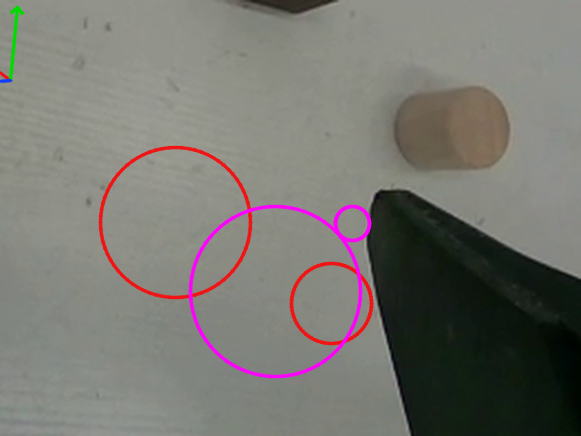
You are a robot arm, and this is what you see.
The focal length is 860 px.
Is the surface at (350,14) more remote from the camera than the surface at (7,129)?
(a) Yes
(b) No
(a)
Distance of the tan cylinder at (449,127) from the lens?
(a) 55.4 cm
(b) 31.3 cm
(b)
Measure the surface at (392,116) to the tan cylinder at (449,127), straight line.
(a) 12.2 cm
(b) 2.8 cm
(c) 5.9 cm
(b)
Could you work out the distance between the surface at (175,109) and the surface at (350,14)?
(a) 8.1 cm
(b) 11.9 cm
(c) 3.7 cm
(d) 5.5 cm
(a)
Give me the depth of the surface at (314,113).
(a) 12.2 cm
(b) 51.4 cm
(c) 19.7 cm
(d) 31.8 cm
(d)
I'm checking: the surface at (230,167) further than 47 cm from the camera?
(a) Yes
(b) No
(b)
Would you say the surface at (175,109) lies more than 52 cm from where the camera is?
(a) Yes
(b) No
(b)
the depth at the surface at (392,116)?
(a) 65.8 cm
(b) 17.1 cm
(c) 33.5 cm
(c)
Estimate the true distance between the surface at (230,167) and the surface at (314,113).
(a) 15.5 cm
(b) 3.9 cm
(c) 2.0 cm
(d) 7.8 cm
(b)
